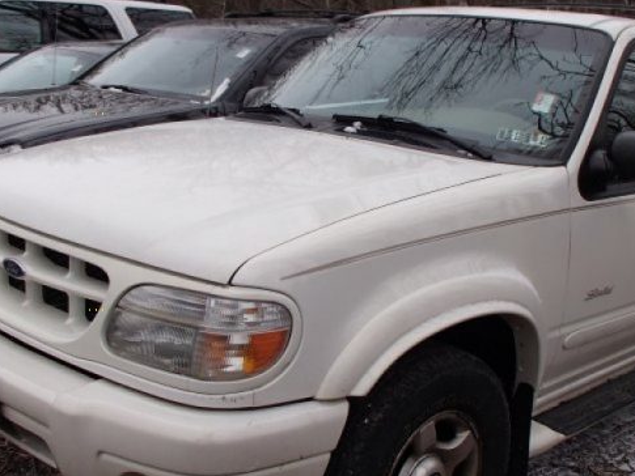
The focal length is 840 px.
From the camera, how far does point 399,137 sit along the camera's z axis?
309 cm

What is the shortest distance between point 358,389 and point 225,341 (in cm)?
38

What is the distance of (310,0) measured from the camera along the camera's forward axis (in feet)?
52.4

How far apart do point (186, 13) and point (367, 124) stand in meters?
6.85

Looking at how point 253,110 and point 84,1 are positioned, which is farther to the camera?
point 84,1

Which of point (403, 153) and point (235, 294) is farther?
point (403, 153)

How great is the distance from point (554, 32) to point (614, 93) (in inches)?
15.2

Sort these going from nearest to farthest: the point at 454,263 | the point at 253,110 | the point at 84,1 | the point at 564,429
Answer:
the point at 454,263 → the point at 564,429 → the point at 253,110 → the point at 84,1

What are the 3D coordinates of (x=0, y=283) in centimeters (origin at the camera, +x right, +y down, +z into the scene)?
(-99, 14, 265)

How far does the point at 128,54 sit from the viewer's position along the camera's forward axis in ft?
21.4

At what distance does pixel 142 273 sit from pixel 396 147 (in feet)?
3.93

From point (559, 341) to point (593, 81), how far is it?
989 millimetres

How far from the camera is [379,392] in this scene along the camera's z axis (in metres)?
2.31

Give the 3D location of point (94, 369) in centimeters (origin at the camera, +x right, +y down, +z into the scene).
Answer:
(-59, 35, 223)

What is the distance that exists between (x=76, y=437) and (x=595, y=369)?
203cm

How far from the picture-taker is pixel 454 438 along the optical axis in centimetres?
260

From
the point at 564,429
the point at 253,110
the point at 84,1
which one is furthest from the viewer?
the point at 84,1

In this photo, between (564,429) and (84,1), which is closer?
(564,429)

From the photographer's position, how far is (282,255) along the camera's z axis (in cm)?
210

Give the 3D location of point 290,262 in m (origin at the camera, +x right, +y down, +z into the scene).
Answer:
(-0.07, 0.06, 2.10)

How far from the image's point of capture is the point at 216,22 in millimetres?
6488

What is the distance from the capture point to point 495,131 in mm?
3070

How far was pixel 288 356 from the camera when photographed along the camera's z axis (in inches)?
82.8
